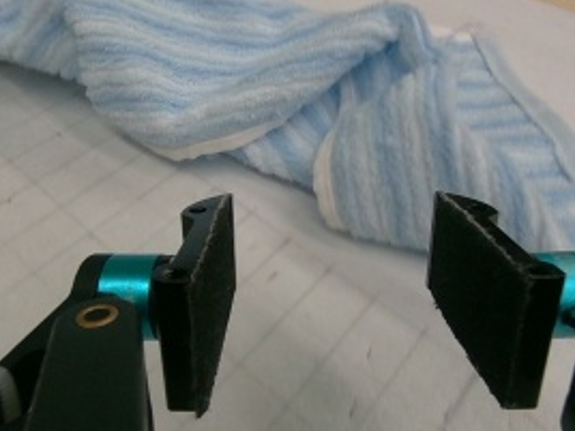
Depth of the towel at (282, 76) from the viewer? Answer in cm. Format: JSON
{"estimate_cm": 19.2}
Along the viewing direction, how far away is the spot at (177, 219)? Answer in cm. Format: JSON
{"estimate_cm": 18.1}
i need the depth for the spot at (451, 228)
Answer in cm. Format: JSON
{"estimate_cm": 9.5}
